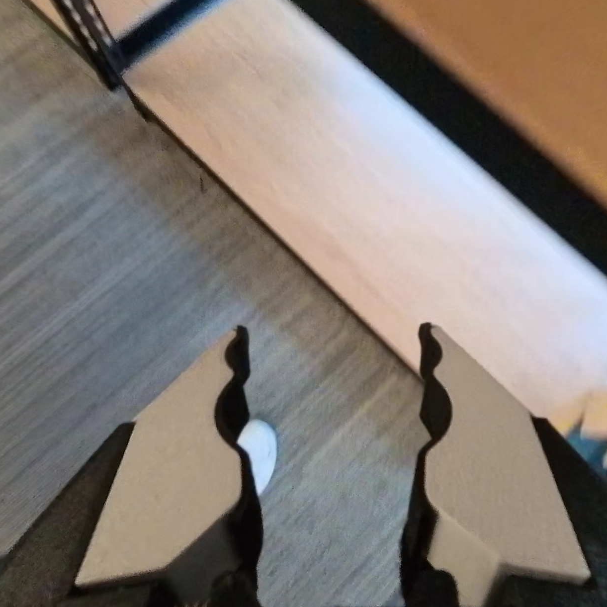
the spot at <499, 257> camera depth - 82.6 cm
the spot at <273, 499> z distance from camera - 78.2 cm
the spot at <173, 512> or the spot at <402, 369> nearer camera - The spot at <173, 512>
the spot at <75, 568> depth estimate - 6.0 cm
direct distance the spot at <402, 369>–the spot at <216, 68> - 78.9 cm
